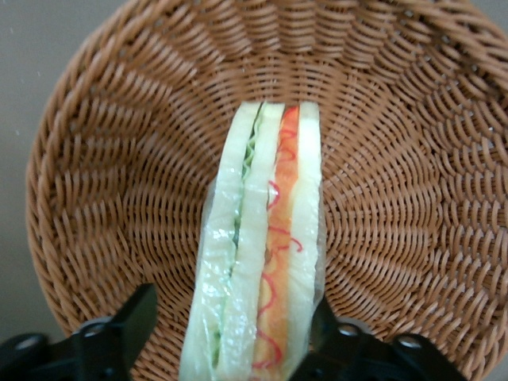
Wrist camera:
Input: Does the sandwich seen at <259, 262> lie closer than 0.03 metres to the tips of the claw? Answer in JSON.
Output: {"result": false}
